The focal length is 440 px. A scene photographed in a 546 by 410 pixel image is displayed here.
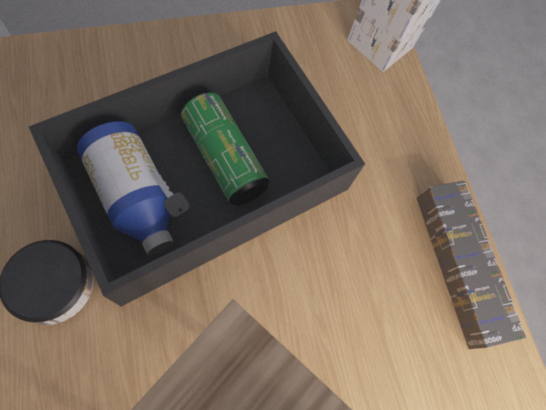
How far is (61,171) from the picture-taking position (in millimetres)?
466

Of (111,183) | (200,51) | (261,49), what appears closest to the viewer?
(111,183)

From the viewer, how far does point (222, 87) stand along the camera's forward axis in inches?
22.28

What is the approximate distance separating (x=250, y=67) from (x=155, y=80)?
12.8 centimetres

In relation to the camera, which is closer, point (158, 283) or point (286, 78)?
point (158, 283)

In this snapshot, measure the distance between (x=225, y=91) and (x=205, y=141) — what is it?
10.7 centimetres

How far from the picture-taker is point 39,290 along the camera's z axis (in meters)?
0.443

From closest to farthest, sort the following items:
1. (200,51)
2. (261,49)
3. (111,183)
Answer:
(111,183) → (261,49) → (200,51)

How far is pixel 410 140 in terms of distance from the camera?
590 mm

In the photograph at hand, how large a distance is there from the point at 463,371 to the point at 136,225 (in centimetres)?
39.1

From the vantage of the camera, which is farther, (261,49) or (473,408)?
(261,49)

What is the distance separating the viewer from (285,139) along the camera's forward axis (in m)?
0.568

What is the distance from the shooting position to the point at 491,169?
138.0 cm

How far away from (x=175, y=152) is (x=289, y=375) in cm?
36.7

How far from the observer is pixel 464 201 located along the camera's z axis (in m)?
0.521

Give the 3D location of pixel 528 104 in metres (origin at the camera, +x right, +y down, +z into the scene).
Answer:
(0.860, -0.339, 1.483)

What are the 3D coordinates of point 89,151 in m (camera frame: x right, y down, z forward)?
(-0.195, -0.057, 0.470)

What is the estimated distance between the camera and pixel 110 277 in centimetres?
44.6

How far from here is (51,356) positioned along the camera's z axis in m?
0.455

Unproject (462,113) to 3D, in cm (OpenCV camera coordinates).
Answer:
(62.0, -29.8, 144.2)

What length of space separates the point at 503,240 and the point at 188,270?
1.117 meters

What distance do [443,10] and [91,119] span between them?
4.923 feet
